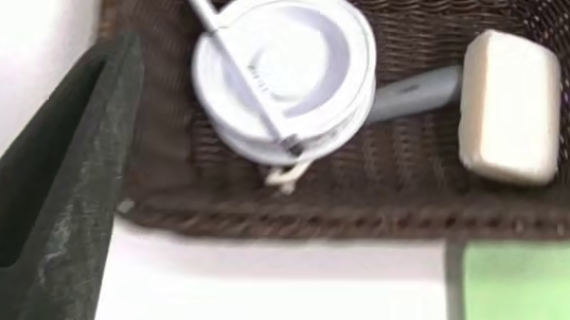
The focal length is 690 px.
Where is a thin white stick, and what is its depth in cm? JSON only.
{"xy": [236, 65], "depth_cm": 41.1}
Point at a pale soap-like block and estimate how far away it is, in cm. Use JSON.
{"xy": [512, 105], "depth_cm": 40.4}
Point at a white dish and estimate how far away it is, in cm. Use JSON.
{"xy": [320, 58], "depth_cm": 41.8}
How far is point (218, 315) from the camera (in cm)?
40.1
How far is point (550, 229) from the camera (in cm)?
33.2
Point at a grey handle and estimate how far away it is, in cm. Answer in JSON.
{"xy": [415, 89], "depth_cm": 43.3}
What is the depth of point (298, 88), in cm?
41.2
